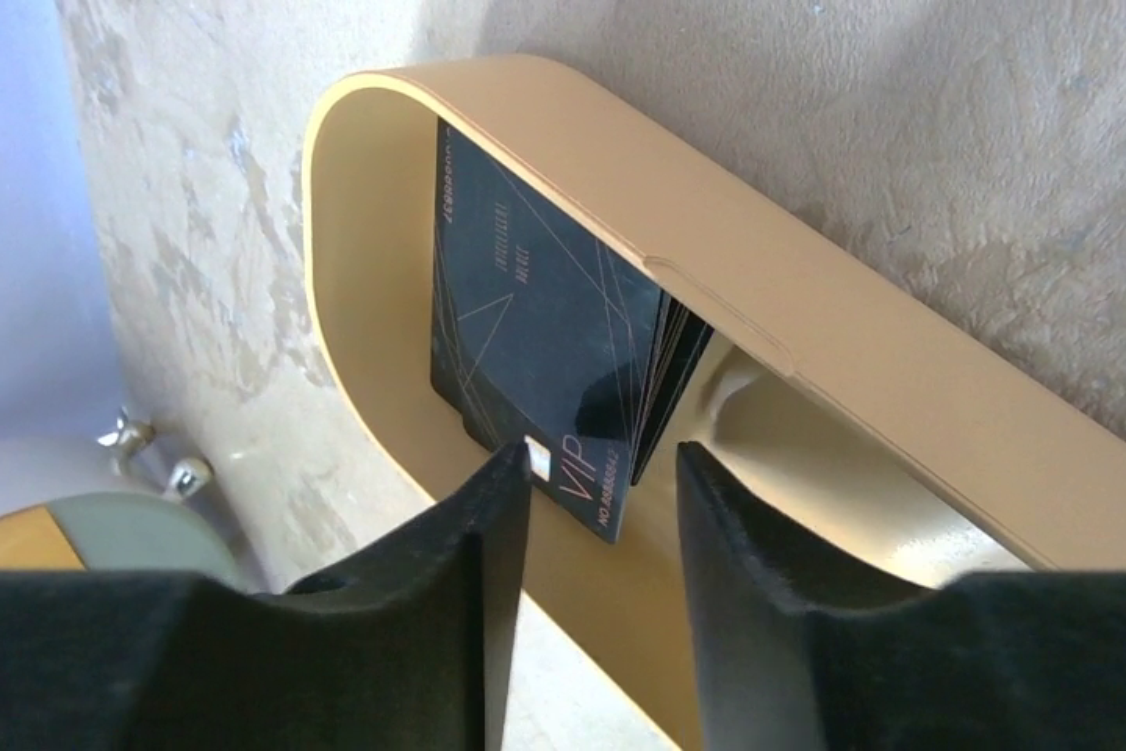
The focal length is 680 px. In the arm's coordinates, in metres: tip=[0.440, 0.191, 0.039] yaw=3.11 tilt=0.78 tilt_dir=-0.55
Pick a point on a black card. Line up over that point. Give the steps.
Black card: at (566, 344)
Where the gripper would land: (603, 455)
Offset right in the image ≈ -0.008 m
Offset up in the image ≈ 0.026 m
Image right, in the arm's axes = (cos(yaw), sin(yaw)) = (cos(3.11), sin(3.11)) = (-1.000, 0.032)
Image up, in the arm's axes = (-sin(yaw), cos(yaw)) = (-0.032, -1.000)
Move = offset right * image right + offset up * image up = -0.008 * (-1.000, 0.032) + 0.026 * (-0.032, -1.000) = (0.007, -0.026) m
Goal = tip + move = (0.440, 0.191) + (0.007, -0.026) = (0.447, 0.165) m
Distance to move = sqrt(0.007^2 + (-0.026)^2) = 0.027 m
Already lined up (within 0.02 m)? 0.027 >= 0.02, so no
